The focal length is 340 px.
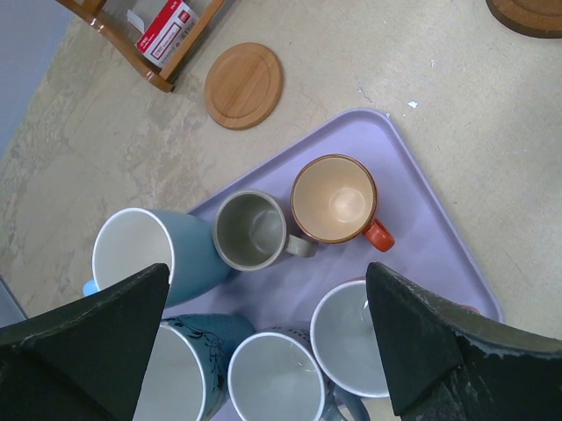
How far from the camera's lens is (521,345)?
2.38 inches

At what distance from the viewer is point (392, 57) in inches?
11.61

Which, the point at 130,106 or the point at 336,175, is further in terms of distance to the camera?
the point at 130,106

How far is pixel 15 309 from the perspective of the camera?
0.509 m

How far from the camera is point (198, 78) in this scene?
37.7cm

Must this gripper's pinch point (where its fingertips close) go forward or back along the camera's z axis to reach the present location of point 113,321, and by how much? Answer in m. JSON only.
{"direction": "back", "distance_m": 0.050}

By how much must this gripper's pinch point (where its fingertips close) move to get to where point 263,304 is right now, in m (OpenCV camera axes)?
(-0.012, 0.061, 0.173)

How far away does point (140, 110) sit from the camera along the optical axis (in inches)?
16.07

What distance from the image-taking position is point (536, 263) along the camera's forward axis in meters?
0.243

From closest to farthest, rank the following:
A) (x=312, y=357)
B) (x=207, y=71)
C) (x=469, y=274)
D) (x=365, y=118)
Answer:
1. (x=312, y=357)
2. (x=469, y=274)
3. (x=365, y=118)
4. (x=207, y=71)

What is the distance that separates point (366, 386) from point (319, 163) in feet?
0.497

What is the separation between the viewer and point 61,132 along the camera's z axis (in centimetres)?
46.4

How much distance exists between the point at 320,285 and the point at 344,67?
0.200 m

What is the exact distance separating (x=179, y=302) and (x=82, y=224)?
0.246 meters

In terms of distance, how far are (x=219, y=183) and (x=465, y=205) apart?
230mm

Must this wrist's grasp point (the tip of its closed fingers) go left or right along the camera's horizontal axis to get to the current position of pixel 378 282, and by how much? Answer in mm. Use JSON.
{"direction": "right", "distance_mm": 44}

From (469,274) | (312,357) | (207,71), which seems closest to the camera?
(312,357)

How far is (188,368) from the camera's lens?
0.305 meters

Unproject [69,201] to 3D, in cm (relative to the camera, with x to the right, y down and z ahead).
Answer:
(-28.5, -1.6, 44.7)

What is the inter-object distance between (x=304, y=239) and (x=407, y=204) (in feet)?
0.293

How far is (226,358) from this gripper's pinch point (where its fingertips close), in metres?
0.132

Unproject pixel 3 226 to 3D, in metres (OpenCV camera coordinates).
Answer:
(-0.418, 0.020, 0.501)

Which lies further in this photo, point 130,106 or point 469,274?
point 130,106

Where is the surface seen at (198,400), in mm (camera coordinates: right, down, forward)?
(-73, 155, 281)

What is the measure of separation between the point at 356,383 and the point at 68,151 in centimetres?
45.7

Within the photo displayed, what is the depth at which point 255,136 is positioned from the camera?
343mm

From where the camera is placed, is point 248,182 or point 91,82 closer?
point 248,182
